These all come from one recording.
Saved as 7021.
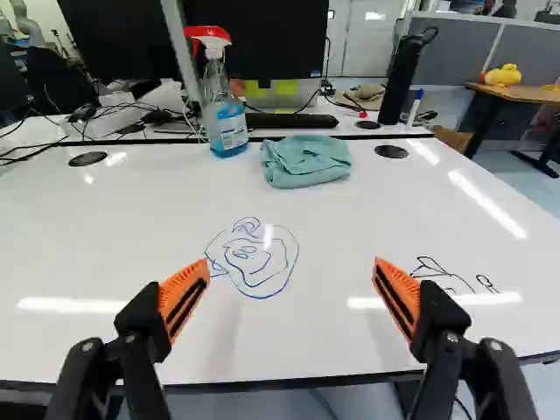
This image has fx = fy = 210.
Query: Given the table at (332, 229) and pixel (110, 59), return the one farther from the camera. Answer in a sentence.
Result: Of the table at (332, 229) and pixel (110, 59), the one farther from the camera is pixel (110, 59).
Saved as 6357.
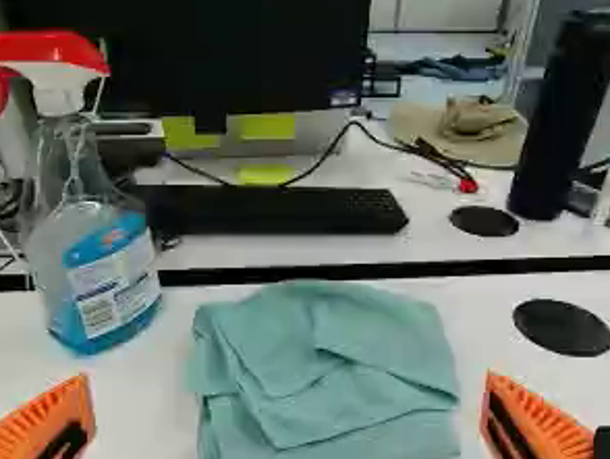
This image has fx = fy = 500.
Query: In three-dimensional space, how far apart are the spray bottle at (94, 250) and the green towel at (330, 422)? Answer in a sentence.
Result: The real-world distance between the spray bottle at (94, 250) and the green towel at (330, 422) is approximately 242 millimeters.
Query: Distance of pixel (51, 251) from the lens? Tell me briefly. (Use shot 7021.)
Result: From the lens, pixel (51, 251) is about 308 millimeters away.
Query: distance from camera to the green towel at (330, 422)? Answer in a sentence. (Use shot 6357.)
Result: Relative to the camera, the green towel at (330, 422) sits at a depth of 369 millimeters.
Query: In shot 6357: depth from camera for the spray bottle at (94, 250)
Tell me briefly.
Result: The depth of the spray bottle at (94, 250) is 412 millimeters.
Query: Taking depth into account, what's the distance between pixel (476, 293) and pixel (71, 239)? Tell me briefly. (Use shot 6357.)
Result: Pixel (476, 293) and pixel (71, 239) are 416 millimeters apart.
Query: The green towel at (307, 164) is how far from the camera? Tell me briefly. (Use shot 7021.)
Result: The depth of the green towel at (307, 164) is 499 millimeters.
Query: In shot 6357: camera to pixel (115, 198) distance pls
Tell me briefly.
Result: Along the camera's viewing axis, pixel (115, 198) is 429 millimeters out.
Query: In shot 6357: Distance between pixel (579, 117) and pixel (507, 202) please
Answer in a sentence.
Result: The segment joining pixel (579, 117) and pixel (507, 202) has a length of 141 millimeters.
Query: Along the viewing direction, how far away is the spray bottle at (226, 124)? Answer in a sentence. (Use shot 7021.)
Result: The camera is separated from the spray bottle at (226, 124) by 518 millimeters.
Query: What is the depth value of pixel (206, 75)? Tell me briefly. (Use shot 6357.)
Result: Pixel (206, 75) lies at roughly 610 millimeters from the camera.
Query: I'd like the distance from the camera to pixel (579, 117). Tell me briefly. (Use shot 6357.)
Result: The depth of pixel (579, 117) is 639 millimeters.
